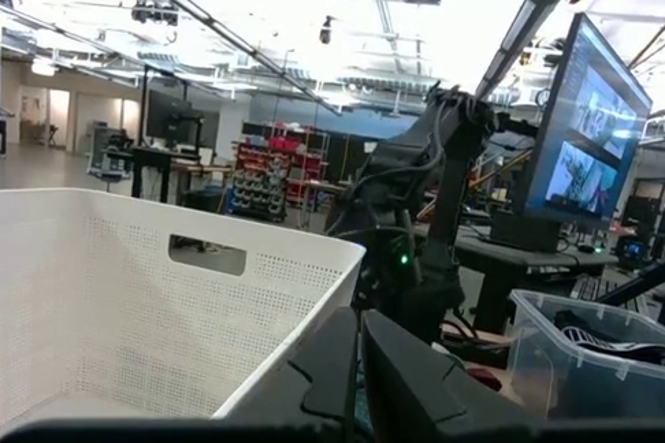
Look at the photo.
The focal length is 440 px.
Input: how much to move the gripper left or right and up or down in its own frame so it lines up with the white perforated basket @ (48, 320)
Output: It's 25.8 centimetres to the left and 14.2 centimetres down.
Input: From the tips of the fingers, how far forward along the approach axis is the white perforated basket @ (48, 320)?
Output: Close to 25.9 centimetres.
